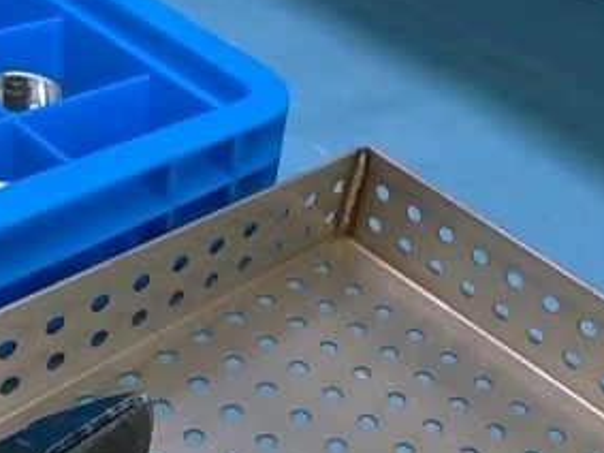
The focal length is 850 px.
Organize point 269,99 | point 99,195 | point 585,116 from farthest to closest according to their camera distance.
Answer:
point 585,116, point 269,99, point 99,195

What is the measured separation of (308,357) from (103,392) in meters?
0.068

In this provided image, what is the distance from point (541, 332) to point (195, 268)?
0.407 feet

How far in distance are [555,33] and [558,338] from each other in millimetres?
297

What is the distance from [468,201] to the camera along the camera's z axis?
1.207 feet

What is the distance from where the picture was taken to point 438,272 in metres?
0.315

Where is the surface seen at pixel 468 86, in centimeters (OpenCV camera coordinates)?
(8.9, -7.3, 45.5)

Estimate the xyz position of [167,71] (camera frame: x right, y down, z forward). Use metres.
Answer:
(-0.048, -0.055, 0.315)

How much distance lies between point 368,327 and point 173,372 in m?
0.073

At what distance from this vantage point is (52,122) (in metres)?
0.297

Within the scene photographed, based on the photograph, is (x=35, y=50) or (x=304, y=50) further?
(x=304, y=50)

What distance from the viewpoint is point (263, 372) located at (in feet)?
0.889

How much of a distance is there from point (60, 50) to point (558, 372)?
0.227 meters

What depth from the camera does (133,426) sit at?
3.65 inches

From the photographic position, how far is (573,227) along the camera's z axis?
1.204 feet

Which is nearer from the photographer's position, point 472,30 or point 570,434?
point 570,434

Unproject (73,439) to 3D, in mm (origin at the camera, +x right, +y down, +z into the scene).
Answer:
(-22, 20, 80)

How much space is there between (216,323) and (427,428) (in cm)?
7.9

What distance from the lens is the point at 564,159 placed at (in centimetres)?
41.1

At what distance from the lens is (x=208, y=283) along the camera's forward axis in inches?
11.26

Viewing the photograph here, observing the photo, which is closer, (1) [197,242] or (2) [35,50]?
(1) [197,242]

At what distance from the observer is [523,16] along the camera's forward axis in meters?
0.544

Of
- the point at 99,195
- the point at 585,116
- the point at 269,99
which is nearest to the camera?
the point at 99,195
